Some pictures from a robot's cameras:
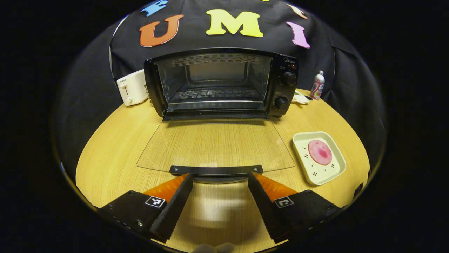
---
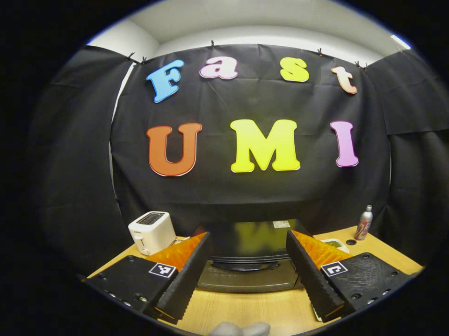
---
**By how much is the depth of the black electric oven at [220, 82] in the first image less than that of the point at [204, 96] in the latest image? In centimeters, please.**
33 centimeters

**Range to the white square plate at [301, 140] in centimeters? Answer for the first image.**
21 centimeters

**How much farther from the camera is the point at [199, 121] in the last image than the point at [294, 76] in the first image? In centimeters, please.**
52 centimeters

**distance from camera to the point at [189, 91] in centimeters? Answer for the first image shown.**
31 centimeters

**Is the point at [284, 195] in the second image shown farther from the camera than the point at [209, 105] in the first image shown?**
Yes

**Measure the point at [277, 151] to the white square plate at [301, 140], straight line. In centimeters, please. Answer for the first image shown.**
8 centimeters

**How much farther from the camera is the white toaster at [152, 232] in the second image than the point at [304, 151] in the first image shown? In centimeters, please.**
24 centimeters

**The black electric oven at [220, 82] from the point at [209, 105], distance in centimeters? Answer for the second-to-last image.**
17 centimeters

